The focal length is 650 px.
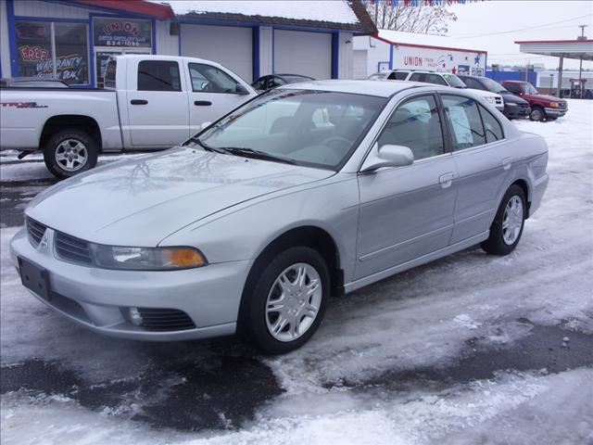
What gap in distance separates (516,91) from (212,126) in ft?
73.1

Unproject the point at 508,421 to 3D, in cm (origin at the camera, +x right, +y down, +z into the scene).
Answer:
(106, 100, 326)

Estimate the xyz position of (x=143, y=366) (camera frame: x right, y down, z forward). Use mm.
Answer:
(-893, 839, 3779)

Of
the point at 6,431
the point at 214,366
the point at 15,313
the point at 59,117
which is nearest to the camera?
the point at 6,431

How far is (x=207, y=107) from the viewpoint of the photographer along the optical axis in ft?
35.0

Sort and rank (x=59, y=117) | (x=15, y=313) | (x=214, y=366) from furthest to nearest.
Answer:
1. (x=59, y=117)
2. (x=15, y=313)
3. (x=214, y=366)

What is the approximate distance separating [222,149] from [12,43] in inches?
571

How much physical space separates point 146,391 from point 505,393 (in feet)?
6.37

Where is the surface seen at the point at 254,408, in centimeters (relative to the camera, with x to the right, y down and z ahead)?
(-22, 95, 332)

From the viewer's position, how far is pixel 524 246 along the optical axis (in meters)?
6.49

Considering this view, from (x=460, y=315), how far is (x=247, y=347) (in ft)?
5.23

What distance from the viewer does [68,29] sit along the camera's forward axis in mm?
17812

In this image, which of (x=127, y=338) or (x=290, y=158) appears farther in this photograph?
(x=290, y=158)

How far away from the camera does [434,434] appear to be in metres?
3.13

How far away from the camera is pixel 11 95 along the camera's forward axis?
8.98 meters

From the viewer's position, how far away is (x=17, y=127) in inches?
356

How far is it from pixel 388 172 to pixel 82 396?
236 centimetres

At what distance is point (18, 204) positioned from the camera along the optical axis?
26.1ft

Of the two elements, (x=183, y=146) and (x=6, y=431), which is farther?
(x=183, y=146)

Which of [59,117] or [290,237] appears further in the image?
[59,117]

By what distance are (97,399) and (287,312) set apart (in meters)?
1.16

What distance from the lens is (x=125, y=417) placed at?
3.22 metres

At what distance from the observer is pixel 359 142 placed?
433 cm
